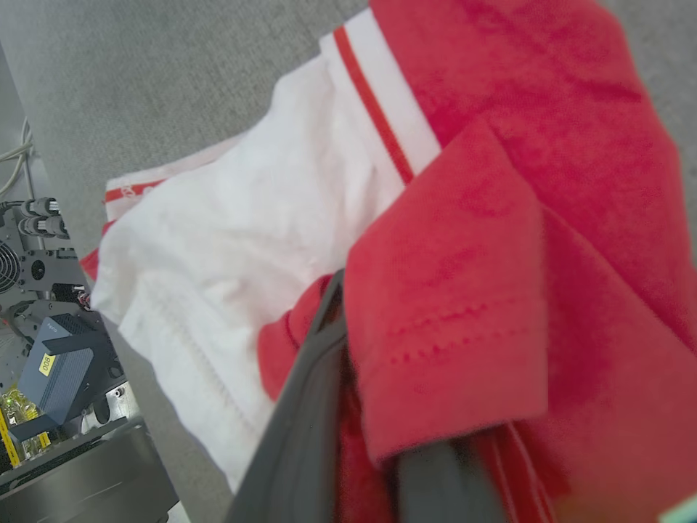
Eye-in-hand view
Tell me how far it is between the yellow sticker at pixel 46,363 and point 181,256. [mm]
Around 404 millimetres.

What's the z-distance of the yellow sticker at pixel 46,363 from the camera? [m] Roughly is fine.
Looks like 0.40 metres.

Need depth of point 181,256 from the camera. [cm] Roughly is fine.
It's 13 centimetres away.

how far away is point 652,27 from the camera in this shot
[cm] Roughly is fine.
The depth is 8 centimetres.

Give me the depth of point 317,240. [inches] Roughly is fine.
Somewhere near 5 inches.

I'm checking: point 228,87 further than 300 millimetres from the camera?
No

